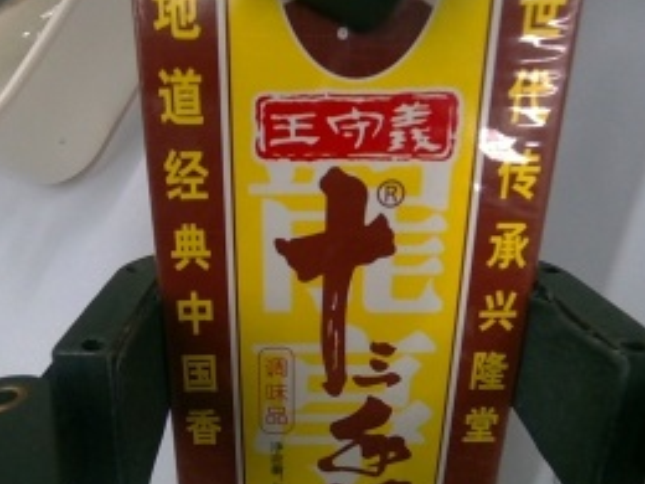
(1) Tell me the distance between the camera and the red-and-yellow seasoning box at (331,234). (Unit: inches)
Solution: Estimated at 3.0 in.
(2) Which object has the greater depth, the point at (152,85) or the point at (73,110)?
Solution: The point at (73,110) sits farther back.
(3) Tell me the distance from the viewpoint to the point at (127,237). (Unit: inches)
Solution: Looks like 7.5 in.
